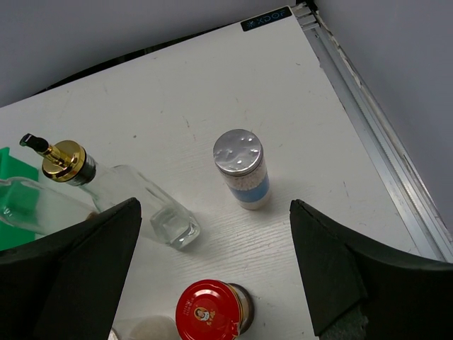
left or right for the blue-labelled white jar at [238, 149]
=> right
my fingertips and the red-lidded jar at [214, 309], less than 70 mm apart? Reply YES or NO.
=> NO
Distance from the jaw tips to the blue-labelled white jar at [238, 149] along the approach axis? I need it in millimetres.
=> 142
